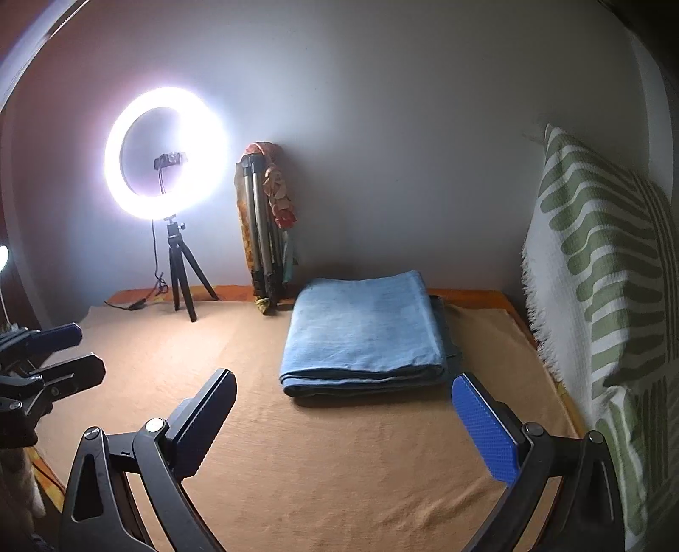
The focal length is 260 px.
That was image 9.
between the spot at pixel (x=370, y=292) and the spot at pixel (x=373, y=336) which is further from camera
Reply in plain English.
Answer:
Between the spot at pixel (x=373, y=336) and the spot at pixel (x=370, y=292), the one that lies farther from the camera is the spot at pixel (x=370, y=292).
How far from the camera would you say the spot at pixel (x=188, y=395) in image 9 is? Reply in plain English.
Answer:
Seen from the camera, the spot at pixel (x=188, y=395) in image 9 lies at a depth of 13.0 inches.
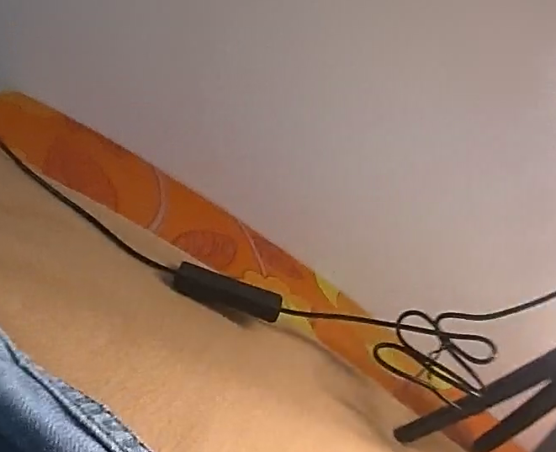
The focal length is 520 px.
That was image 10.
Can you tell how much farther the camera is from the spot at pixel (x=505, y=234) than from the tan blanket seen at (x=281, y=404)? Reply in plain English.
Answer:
Measured from the camera, the spot at pixel (x=505, y=234) sits behind the tan blanket seen at (x=281, y=404) by 3.1 inches.
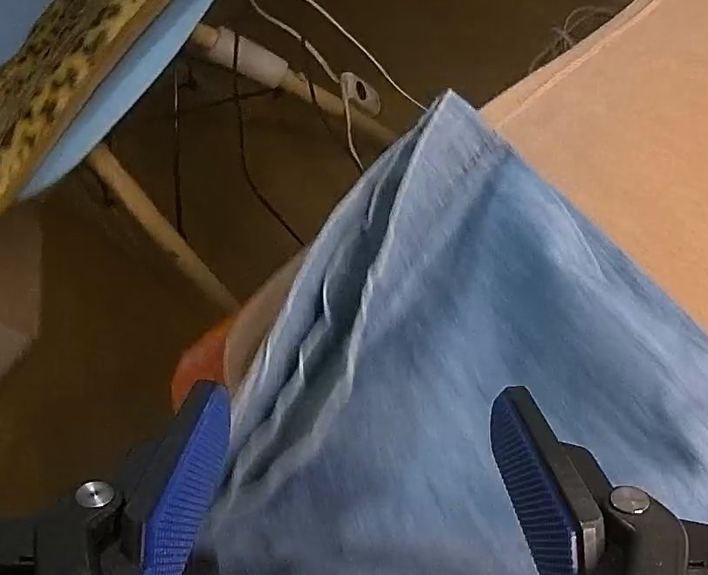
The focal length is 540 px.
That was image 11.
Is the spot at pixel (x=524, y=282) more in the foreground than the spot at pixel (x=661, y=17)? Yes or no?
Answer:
Yes.
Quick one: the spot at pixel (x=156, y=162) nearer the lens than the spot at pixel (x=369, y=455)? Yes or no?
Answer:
No.
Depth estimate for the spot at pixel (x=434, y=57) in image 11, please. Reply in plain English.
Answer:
Relative to the camera, the spot at pixel (x=434, y=57) in image 11 sits at a depth of 32.3 inches.
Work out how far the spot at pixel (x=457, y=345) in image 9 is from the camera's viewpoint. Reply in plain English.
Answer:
The photo places the spot at pixel (x=457, y=345) in image 9 at a depth of 16.2 inches.
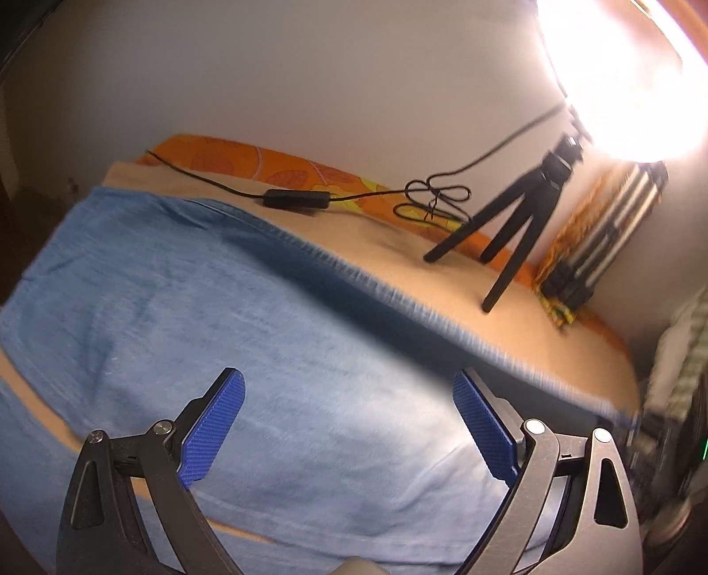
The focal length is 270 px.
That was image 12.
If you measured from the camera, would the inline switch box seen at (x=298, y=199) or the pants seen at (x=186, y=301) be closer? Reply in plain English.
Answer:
Between the inline switch box seen at (x=298, y=199) and the pants seen at (x=186, y=301), the one more in the foreground is the pants.
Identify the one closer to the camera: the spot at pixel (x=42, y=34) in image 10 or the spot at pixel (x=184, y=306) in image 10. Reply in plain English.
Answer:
Out of the spot at pixel (x=42, y=34) in image 10 and the spot at pixel (x=184, y=306) in image 10, closest to the camera is the spot at pixel (x=184, y=306) in image 10.
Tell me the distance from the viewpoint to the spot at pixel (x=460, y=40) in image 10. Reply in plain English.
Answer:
The distance from the camera to the spot at pixel (x=460, y=40) in image 10 comes out to 12.9 inches.
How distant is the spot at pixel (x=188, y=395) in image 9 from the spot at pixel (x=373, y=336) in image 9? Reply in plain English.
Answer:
The spot at pixel (x=188, y=395) in image 9 lies at a distance from the spot at pixel (x=373, y=336) in image 9 of about 11.5 inches.
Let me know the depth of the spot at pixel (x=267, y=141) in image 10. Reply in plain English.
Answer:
The photo places the spot at pixel (x=267, y=141) in image 10 at a depth of 15.3 inches.
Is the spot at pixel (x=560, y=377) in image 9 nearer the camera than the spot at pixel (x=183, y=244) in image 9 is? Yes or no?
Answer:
Yes.
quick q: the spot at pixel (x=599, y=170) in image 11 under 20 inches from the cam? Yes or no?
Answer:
Yes.
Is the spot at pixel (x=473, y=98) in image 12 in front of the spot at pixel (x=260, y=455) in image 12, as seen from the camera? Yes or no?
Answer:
No.
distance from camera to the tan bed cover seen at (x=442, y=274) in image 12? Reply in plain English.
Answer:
The tan bed cover seen at (x=442, y=274) in image 12 sits 11.2 inches from the camera.
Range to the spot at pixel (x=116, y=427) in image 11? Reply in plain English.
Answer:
The distance between the lens and the spot at pixel (x=116, y=427) in image 11 is 34.3 inches.
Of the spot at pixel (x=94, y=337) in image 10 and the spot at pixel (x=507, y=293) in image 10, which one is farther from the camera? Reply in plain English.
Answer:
Looking at the spot at pixel (x=507, y=293) in image 10 and the spot at pixel (x=94, y=337) in image 10, the one further back is the spot at pixel (x=507, y=293) in image 10.
